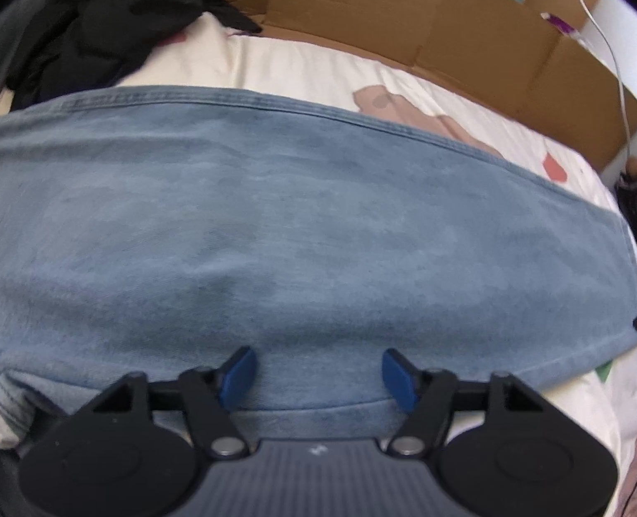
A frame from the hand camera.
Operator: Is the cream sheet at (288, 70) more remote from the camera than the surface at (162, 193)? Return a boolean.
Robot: true
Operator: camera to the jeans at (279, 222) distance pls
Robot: The depth of the jeans at (279, 222) is 18.8 centimeters.
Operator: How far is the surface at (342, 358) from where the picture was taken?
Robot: The z-distance from the camera to the surface at (342, 358) is 15.1 centimeters.
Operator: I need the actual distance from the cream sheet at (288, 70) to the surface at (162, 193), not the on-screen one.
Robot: As the crow flies, the cream sheet at (288, 70) to the surface at (162, 193) is 22.6 centimeters.
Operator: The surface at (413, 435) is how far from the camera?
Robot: The camera sees the surface at (413, 435) at a depth of 6.1 centimeters.
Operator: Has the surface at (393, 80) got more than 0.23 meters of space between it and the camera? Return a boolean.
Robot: true
